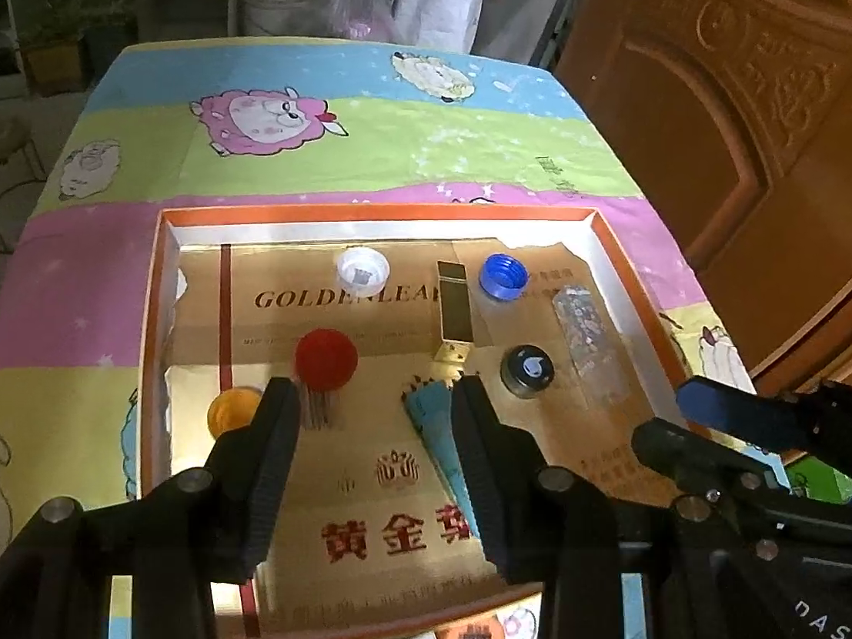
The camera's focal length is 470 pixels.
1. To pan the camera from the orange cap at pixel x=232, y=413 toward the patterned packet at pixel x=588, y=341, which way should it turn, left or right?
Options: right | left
right
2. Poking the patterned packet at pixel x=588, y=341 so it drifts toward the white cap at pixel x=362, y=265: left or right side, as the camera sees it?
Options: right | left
right
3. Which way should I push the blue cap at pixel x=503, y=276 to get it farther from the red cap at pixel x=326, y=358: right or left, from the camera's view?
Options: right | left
right
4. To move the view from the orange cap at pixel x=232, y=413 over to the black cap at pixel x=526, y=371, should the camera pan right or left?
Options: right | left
right
